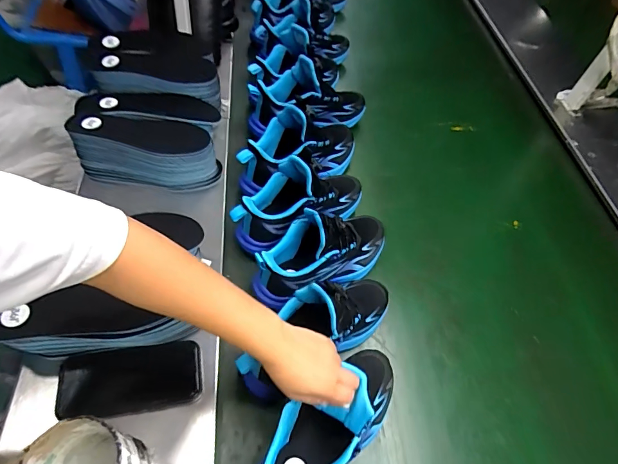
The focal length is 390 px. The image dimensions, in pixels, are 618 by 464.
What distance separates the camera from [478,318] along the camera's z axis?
61.9 centimetres

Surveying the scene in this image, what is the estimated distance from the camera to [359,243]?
0.62 meters

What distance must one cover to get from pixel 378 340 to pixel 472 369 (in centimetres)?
14.7

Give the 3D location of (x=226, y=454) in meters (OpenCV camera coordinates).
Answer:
(-0.101, 0.274, 0.464)

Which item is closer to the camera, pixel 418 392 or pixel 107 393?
pixel 107 393

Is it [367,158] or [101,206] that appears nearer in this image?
[101,206]

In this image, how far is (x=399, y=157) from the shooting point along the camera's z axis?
102.1 cm

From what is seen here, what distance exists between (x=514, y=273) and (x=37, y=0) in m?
1.58

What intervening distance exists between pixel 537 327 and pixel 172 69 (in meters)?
0.76

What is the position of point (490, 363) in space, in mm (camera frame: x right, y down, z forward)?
(277, 202, 583)

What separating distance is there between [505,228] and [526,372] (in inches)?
11.11

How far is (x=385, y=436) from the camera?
50.0 centimetres

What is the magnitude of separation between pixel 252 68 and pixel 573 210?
711 mm

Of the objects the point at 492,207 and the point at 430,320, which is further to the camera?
the point at 492,207

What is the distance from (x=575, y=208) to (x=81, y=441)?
92.8 centimetres

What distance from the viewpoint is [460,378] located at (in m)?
0.56

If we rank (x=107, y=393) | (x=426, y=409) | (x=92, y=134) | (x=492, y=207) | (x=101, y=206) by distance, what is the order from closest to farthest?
(x=101, y=206)
(x=107, y=393)
(x=426, y=409)
(x=92, y=134)
(x=492, y=207)

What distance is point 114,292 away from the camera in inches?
13.32

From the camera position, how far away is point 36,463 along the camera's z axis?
345 mm

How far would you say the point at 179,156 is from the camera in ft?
2.02

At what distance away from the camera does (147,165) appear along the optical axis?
625 mm

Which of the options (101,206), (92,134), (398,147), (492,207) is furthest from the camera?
(398,147)

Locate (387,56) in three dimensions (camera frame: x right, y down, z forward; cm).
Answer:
(21.8, -47.9, 111.1)
